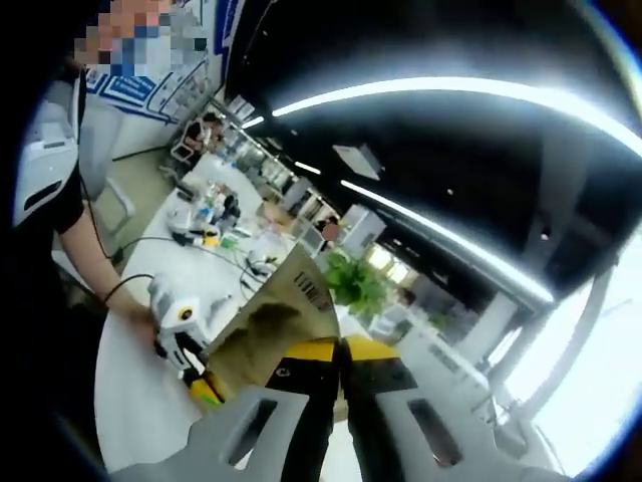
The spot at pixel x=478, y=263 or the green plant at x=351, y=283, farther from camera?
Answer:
spot at pixel x=478, y=263
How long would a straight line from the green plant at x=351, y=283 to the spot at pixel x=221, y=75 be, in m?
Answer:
6.02
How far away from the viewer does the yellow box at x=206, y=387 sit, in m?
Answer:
0.20
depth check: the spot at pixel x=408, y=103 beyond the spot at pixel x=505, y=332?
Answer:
Nope.
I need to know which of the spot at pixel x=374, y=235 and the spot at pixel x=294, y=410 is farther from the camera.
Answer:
spot at pixel x=374, y=235
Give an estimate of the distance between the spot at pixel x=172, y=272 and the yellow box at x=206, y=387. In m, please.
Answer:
0.38
